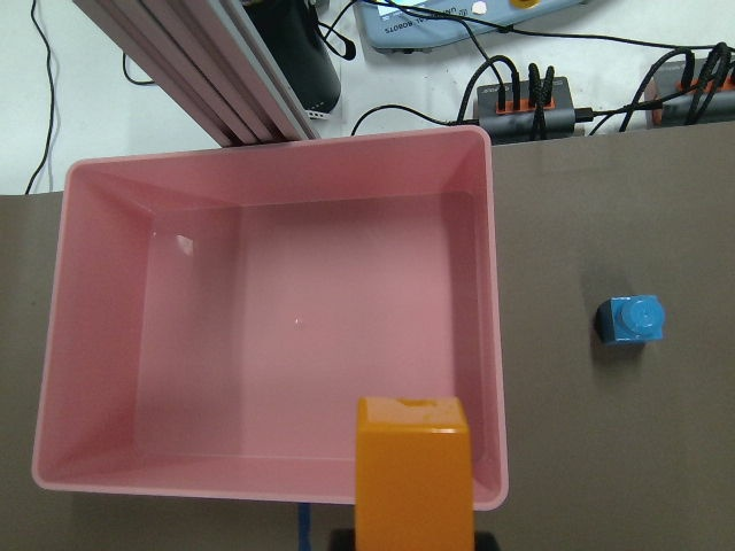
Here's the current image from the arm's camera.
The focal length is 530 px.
what is distance between point (295, 114) and point (39, 171)
Report lengths in cm.
Answer:
about 48.5 cm
what is distance between point (115, 149) and point (188, 334)
Report lengths in cm.
Answer:
about 33.2 cm
what is distance between point (459, 227) and point (595, 152)
Report lengths in cm.
Answer:
about 12.9 cm
Estimate the camera's range to point (295, 114). Report lengths in cm.
Answer:
about 38.4 cm
Is point (453, 141) more remote from the camera than point (459, 227)? Answer yes or no.
Answer:
no
